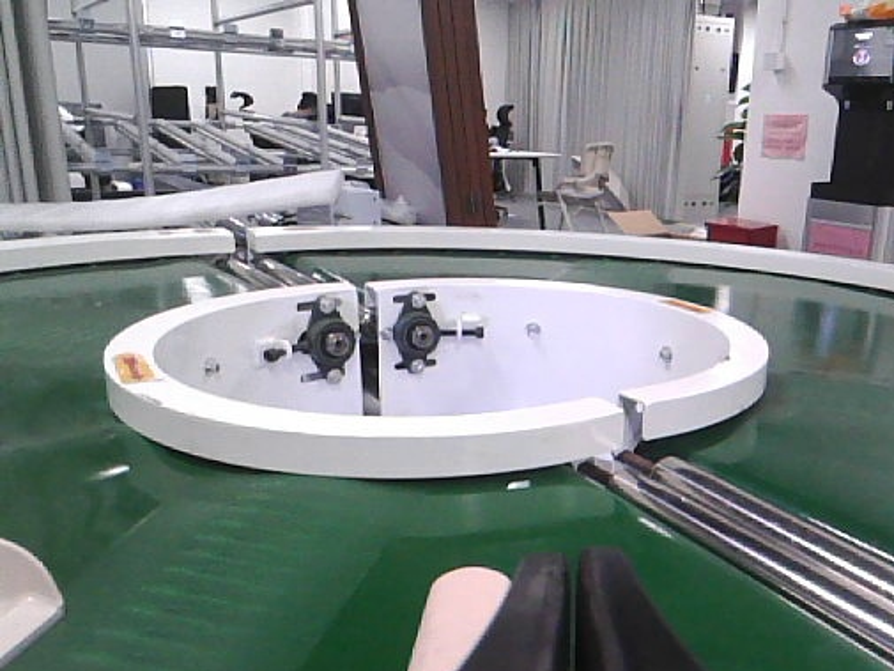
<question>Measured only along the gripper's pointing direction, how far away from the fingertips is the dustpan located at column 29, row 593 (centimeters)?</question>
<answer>28.9</answer>
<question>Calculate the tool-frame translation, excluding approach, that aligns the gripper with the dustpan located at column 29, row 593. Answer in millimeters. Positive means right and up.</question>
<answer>(-276, -189)</answer>
